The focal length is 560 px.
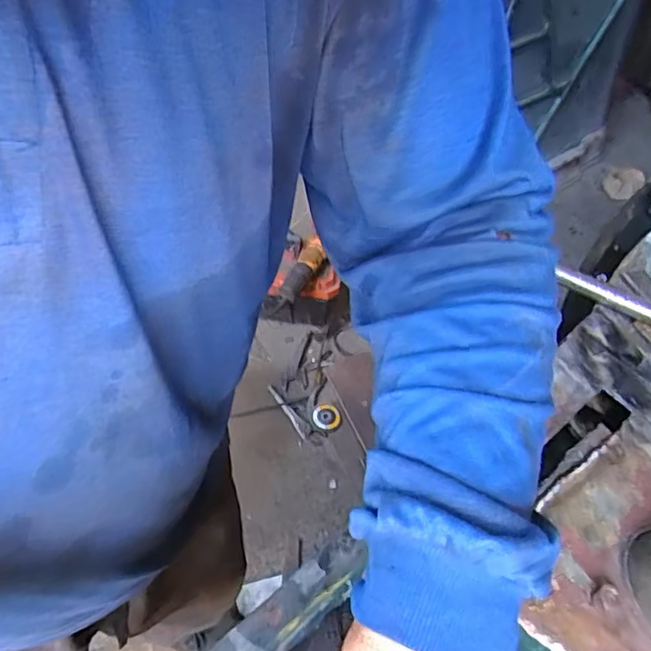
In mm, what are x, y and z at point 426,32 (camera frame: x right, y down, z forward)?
(46, -133, 254)

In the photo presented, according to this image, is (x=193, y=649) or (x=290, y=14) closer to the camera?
(x=290, y=14)

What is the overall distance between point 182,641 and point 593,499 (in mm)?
1016

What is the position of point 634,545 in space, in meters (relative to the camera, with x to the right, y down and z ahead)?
(0.185, 0.132, 0.334)

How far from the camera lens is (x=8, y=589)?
30.3cm

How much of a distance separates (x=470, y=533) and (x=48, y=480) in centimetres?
19.6

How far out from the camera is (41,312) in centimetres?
21.8

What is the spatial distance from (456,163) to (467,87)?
0.037 meters

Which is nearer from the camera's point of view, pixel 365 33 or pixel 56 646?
pixel 365 33

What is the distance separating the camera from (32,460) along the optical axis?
25.4 centimetres

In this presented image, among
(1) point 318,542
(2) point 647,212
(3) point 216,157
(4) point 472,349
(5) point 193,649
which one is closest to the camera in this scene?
(3) point 216,157

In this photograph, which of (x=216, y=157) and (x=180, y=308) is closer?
(x=216, y=157)

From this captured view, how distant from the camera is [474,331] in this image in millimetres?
261

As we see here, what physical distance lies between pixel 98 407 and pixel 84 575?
0.442 ft

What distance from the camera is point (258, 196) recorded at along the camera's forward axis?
27.1 centimetres

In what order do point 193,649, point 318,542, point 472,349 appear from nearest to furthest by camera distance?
point 472,349, point 193,649, point 318,542

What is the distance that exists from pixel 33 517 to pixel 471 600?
0.209 metres

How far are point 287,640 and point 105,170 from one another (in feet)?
0.797

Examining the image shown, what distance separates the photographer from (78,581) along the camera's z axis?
335 millimetres

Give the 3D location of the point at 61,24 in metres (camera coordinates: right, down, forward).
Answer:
(-0.081, -0.093, 0.171)

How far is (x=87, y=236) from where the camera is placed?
0.687 ft

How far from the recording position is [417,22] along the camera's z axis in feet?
0.830

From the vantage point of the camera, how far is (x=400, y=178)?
0.290m
